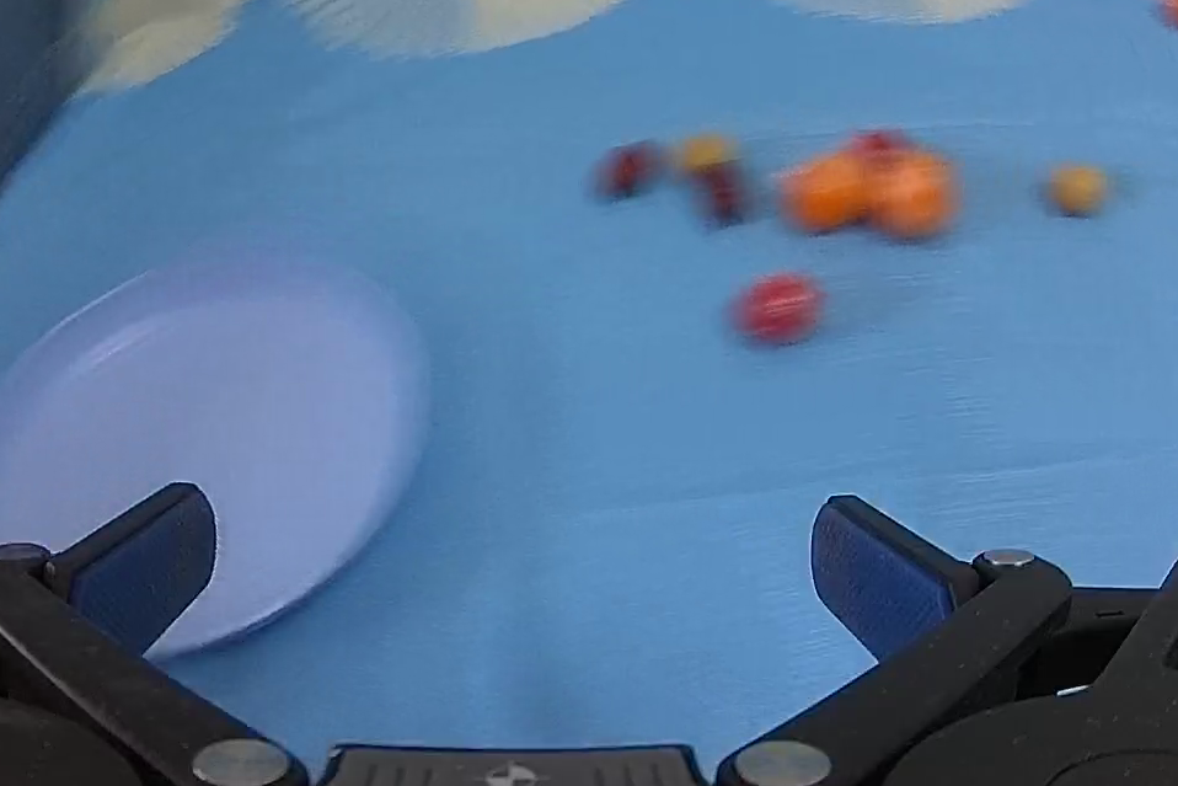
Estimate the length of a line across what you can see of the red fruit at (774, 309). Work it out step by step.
Physical size ≈ 4.1 cm
Endpoints: (735, 309), (822, 309)
Size in the image = 822 − 735 = 87 px
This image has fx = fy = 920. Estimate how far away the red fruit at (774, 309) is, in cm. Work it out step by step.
Distance from the camera = focal length × physical size ÷ size in the image = 920 × 4.1 ÷ 87 = 43.4 cm
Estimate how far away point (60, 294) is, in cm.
48.5
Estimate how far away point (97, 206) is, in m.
0.55
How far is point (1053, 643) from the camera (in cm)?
7.5
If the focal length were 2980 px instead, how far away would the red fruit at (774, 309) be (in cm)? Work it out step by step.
Distance from the camera = focal length × physical size ÷ size in the image = 2980 × 4.1 ÷ 87 = 140.4 cm
